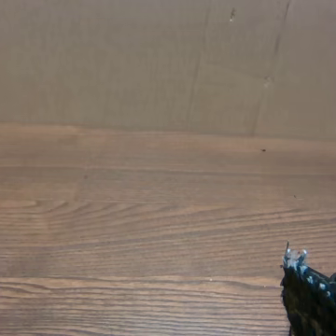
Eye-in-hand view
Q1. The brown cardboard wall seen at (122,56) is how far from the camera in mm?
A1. 545 millimeters

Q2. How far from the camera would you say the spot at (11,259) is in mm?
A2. 297 millimeters

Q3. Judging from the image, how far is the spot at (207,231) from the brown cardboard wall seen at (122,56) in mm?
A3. 352 millimeters

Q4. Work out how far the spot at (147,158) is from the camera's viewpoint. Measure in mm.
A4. 516 millimeters

